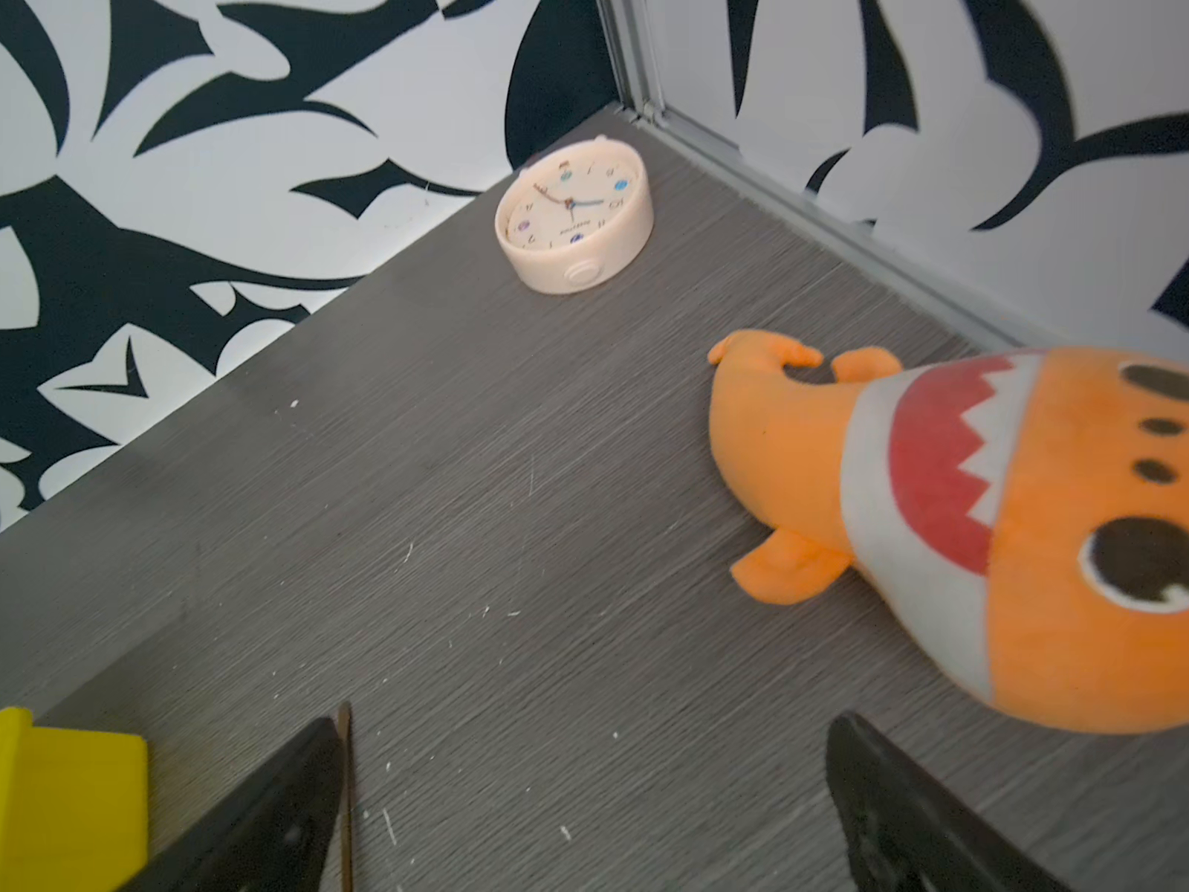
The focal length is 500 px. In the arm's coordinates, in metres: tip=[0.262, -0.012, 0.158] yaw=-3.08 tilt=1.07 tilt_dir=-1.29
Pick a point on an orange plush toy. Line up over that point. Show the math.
Orange plush toy: at (1075, 506)
Spot straight below the gripper: (733, 765)
Gap right in the image ≈ 0.109 m
Gap up in the image ≈ 0.049 m
Image right, in the arm's axes = (cos(yaw), sin(yaw)) = (cos(-3.08), sin(-3.08)) = (-0.998, -0.062)
Image up, in the arm's axes = (-sin(yaw), cos(yaw)) = (0.062, -0.998)
Move = gap right × image right + gap up × image up = 0.109 × (-0.998, -0.062) + 0.049 × (0.062, -0.998) = (-0.106, -0.056) m
Target = tip + move = (0.262, -0.012) + (-0.106, -0.056) = (0.156, -0.068) m
Length of the move = √((-0.106)² + (-0.056)²) = 0.120 m
Lined up before the move (within 0.02 m)? 0.120 ≥ 0.02, so no
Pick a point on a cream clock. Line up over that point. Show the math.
Cream clock: at (575, 209)
Spot straight below the gripper: (733, 765)
Gap right in the image ≈ -0.070 m
Gap up in the image ≈ 0.342 m
Image right, in the arm's axes = (cos(yaw), sin(yaw)) = (cos(-3.08), sin(-3.08)) = (-0.998, -0.062)
Image up, in the arm's axes = (-sin(yaw), cos(yaw)) = (0.062, -0.998)
Move = gap right × image right + gap up × image up = -0.070 × (-0.998, -0.062) + 0.342 × (0.062, -0.998) = (0.091, -0.337) m
Target = tip + move = (0.262, -0.012) + (0.091, -0.337) = (0.353, -0.349) m
Length of the move = √(0.091² + (-0.337)²) = 0.349 m
Lined up before the move (within 0.02 m)? 0.349 ≥ 0.02, so no
